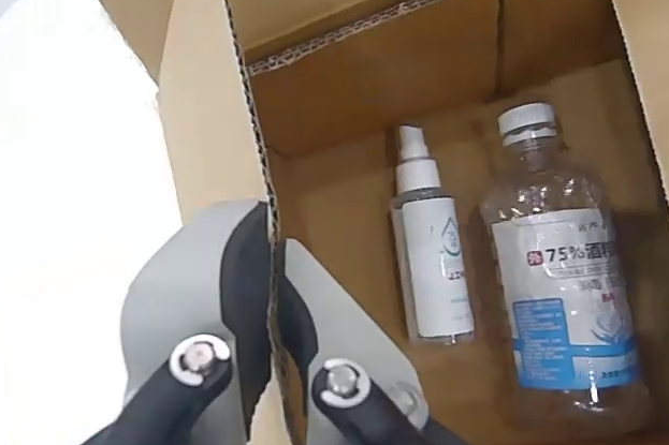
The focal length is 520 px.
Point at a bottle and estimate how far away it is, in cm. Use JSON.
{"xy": [547, 217], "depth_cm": 26.4}
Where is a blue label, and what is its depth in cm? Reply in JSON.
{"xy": [551, 361], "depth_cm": 25.8}
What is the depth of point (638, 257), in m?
0.283
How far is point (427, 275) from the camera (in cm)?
30.8
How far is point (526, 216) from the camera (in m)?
0.269
